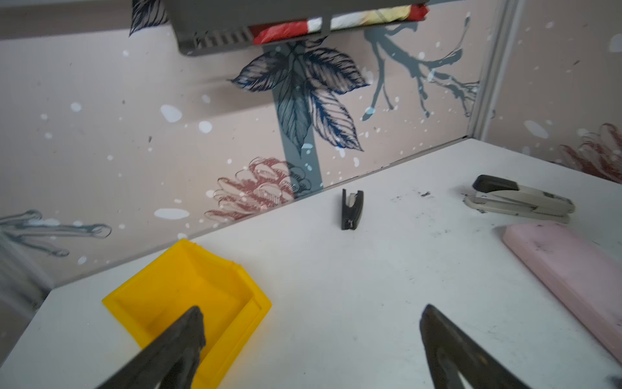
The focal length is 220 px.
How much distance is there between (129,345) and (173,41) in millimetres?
454

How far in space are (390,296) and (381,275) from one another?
34mm

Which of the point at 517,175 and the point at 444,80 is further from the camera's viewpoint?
the point at 444,80

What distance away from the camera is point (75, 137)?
0.38m

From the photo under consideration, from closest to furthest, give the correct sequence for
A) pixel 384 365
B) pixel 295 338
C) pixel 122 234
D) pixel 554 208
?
pixel 384 365
pixel 295 338
pixel 554 208
pixel 122 234

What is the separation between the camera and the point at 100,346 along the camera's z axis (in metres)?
0.32

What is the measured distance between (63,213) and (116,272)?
140 millimetres

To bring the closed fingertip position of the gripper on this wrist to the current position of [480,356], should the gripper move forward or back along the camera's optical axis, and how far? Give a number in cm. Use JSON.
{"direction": "back", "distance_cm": 2.9}

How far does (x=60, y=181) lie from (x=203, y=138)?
251mm

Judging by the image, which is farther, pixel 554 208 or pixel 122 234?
pixel 122 234

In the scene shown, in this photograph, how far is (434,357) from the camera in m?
0.08

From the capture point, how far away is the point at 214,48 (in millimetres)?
286

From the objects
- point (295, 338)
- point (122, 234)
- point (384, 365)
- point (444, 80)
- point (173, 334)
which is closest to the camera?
point (173, 334)

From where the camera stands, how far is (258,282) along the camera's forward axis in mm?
371

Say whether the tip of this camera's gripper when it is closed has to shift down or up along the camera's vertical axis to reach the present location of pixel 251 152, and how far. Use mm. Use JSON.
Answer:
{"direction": "up", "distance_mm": 132}

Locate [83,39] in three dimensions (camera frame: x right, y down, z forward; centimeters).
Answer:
(-34.8, -21.5, 33.5)

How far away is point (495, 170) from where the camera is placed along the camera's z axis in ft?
1.77

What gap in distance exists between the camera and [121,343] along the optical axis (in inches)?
12.49

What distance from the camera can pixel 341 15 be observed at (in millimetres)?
311

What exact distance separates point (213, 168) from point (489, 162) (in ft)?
2.28

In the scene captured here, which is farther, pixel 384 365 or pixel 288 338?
pixel 288 338

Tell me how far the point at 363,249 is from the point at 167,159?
422 mm

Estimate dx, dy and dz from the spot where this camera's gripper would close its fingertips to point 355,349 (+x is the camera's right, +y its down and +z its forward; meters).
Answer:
(0.058, 0.136, 0.179)

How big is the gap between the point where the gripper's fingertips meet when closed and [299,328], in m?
0.25

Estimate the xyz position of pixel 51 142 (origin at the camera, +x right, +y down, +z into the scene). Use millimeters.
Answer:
(-435, -74, 367)

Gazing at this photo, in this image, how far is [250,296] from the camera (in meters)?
0.31

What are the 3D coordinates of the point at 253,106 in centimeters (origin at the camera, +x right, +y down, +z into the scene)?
(-12.1, -16.6, 47.0)
